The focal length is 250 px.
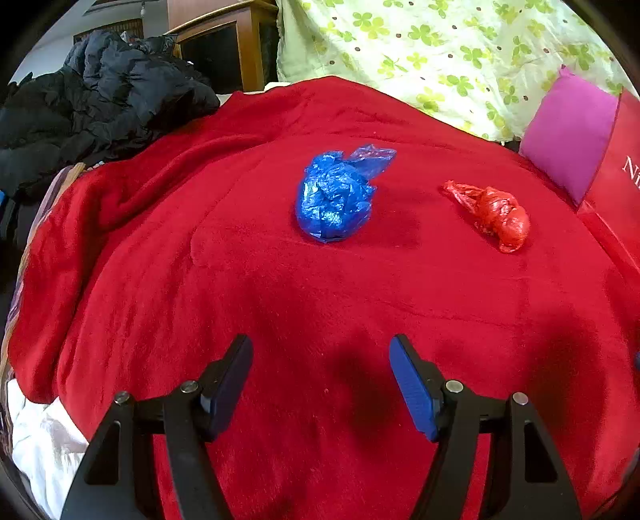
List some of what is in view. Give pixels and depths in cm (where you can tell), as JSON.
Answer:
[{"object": "crumpled red plastic bag", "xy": [496, 214], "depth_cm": 20.2}, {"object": "crumpled blue plastic bag", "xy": [335, 203], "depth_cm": 19.5}, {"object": "red blanket", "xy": [239, 280], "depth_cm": 20.2}, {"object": "pink cushion", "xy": [568, 132]}, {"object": "black jacket", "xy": [99, 104]}, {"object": "green flowered quilt", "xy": [440, 52]}]

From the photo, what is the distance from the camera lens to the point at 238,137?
0.39 m

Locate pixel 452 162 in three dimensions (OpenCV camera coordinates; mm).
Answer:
(227, -190, 344)

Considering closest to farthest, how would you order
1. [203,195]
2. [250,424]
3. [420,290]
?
[250,424] < [420,290] < [203,195]

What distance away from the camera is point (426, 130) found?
0.44m

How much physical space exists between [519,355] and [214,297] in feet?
0.85

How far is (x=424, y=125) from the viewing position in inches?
18.17

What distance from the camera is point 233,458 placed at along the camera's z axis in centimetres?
11.5

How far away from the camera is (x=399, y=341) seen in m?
0.11

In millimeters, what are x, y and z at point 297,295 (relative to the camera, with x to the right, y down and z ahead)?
(-17, 17, 191)

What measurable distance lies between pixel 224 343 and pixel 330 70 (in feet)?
3.18

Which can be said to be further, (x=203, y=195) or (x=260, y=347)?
(x=203, y=195)

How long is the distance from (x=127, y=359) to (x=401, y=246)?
0.27 meters

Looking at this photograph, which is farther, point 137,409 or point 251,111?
point 251,111

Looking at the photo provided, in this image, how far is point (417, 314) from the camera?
178 millimetres

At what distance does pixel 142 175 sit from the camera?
30.5 cm

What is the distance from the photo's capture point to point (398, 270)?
20.7 cm

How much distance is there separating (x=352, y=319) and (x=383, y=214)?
0.14m
